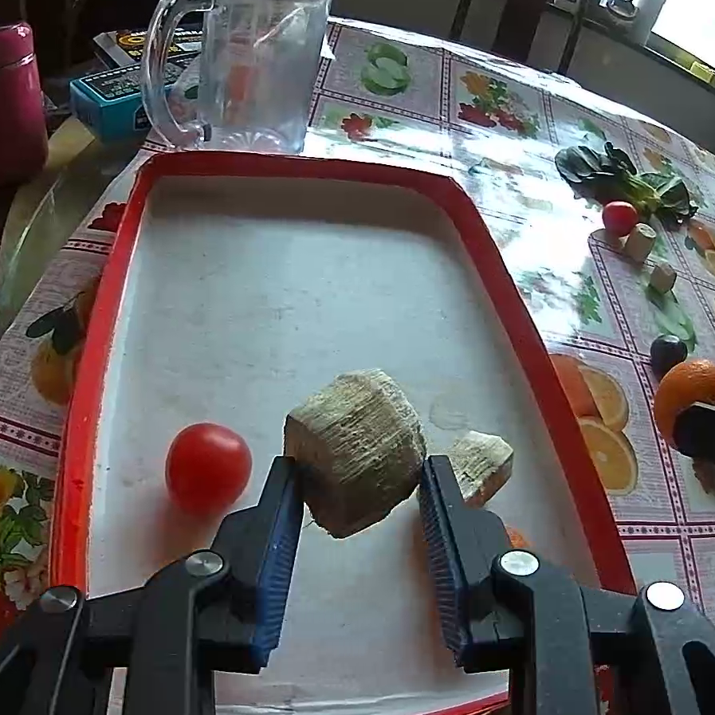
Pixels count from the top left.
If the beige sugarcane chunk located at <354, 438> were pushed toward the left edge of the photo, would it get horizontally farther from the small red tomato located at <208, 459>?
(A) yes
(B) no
B
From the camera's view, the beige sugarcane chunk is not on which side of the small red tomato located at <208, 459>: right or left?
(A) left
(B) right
A
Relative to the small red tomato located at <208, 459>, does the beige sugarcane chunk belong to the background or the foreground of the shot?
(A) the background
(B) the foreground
B
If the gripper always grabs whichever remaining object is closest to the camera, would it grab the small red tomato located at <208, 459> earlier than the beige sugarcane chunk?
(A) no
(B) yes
A
